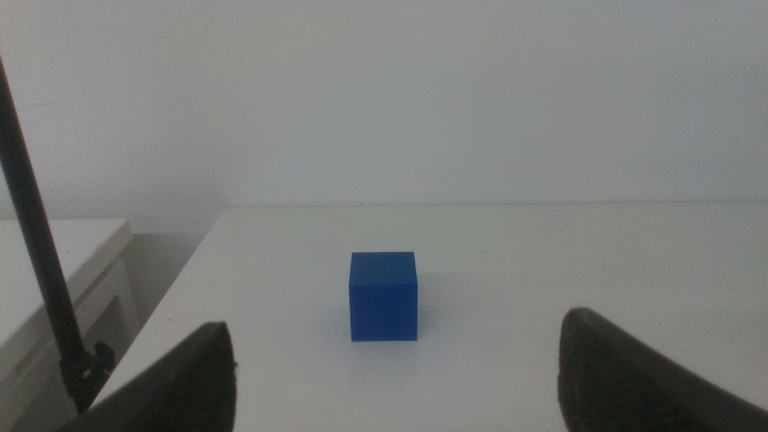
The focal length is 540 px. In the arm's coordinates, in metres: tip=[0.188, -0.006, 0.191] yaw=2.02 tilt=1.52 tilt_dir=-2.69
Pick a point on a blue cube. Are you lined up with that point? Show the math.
Blue cube: pixel (382, 270)
Spot straight below the gripper: below the image
Error right in the image ≈ -0.006 m
Error up in the image ≈ 0.267 m
Image right, in the arm's axes = (cos(yaw), sin(yaw)) = (cos(2.02), sin(2.02)) = (-0.434, 0.901)
Image up, in the arm's axes = (-sin(yaw), cos(yaw)) = (-0.901, -0.434)
Move = error right × image right + error up × image up = -0.006 × (-0.434, 0.901) + 0.267 × (-0.901, -0.434) = (-0.238, -0.121) m
New position = tip + move = (0.188, -0.006) + (-0.238, -0.121) = (-0.050, -0.127) m
Length of the move = √((-0.238)² + (-0.121)²) = 0.267 m
Lined up (within 0.02 m)? 0.267 ≥ 0.02, so no
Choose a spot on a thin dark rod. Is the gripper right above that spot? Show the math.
Thin dark rod: pixel (67, 325)
Spot straight below the gripper: below the image
Error right in the image ≈ -0.274 m
Error up in the image ≈ 0.291 m
Image right, in the arm's axes = (cos(yaw), sin(yaw)) = (cos(2.02), sin(2.02)) = (-0.434, 0.901)
Image up, in the arm's axes = (-sin(yaw), cos(yaw)) = (-0.901, -0.434)
Move = error right × image right + error up × image up = -0.274 × (-0.434, 0.901) + 0.291 × (-0.901, -0.434) = (-0.143, -0.373) m
New position = tip + move = (0.188, -0.006) + (-0.143, -0.373) = (0.045, -0.379) m
Length of the move = √((-0.143)² + (-0.373)²) = 0.399 m
Lined up (within 0.02 m)? 0.399 ≥ 0.02, so no
